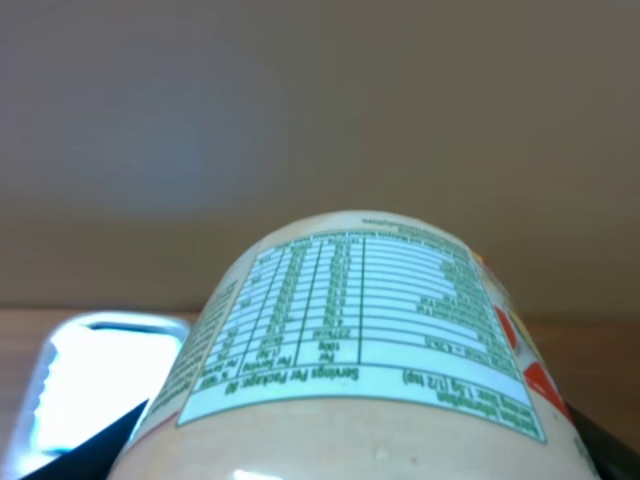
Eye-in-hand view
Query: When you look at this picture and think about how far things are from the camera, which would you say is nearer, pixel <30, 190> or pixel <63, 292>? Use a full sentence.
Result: Comparing pixel <30, 190> and pixel <63, 292>, the smaller distance from the camera belongs to pixel <30, 190>.
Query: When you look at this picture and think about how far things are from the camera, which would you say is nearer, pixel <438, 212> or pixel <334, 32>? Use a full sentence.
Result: Comparing pixel <438, 212> and pixel <334, 32>, the smaller distance from the camera belongs to pixel <334, 32>.
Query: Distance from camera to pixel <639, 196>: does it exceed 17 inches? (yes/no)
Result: No
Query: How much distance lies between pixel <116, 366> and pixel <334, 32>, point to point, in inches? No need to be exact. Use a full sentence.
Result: The segment joining pixel <116, 366> and pixel <334, 32> has a length of 10 inches.
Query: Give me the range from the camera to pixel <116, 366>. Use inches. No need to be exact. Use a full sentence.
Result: As far as I can tell, pixel <116, 366> is 12 inches from the camera.
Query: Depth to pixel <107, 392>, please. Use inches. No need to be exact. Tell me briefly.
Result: Looking through the camera, pixel <107, 392> is about 12 inches away.
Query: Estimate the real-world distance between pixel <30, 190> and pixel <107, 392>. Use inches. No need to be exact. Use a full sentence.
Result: Measured point to point, pixel <30, 190> and pixel <107, 392> are 6 inches apart.
